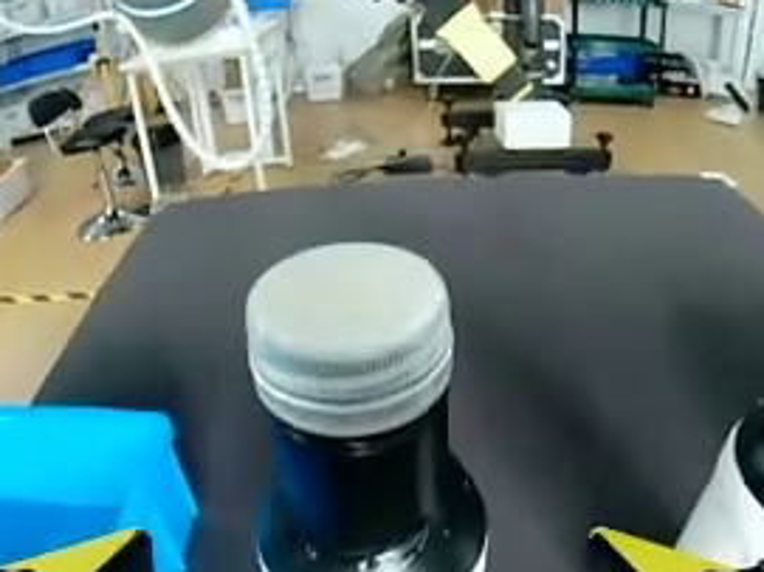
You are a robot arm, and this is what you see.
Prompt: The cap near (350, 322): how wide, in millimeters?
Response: 37 mm.

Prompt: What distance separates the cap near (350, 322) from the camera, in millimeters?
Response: 105 mm.

